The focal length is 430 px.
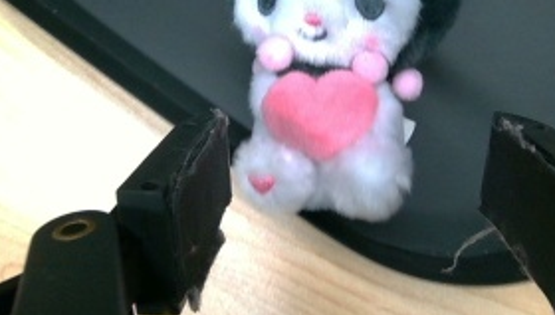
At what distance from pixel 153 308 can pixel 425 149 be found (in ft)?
0.39

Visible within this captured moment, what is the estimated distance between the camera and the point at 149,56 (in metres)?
0.17

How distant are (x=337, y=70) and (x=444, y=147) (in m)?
0.06

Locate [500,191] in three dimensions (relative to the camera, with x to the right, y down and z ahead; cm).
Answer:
(4.9, 0.7, 9.0)

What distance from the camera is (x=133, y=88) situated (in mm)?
171

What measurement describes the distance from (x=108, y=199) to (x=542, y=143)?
15.6 cm

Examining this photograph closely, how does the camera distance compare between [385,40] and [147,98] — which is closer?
[385,40]

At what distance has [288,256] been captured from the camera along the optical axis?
17.2 cm

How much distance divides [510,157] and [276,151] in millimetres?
67

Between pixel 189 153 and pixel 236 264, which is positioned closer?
pixel 189 153

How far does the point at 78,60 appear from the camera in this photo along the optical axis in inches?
7.02

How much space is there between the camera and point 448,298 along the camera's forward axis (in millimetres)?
165

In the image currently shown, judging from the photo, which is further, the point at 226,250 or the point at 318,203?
the point at 226,250

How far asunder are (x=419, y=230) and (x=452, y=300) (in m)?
0.03

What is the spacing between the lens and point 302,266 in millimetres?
171

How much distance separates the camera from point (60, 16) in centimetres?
17.7

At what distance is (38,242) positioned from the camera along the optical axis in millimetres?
68

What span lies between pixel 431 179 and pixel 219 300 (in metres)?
0.10

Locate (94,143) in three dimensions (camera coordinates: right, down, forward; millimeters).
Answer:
(-72, -6, 179)

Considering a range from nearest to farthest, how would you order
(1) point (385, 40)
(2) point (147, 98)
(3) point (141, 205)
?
(3) point (141, 205)
(1) point (385, 40)
(2) point (147, 98)

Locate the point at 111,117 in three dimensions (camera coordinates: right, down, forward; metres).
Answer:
(-0.065, -0.016, 0.178)

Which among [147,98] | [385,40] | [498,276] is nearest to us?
[385,40]

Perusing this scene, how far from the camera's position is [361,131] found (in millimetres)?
124
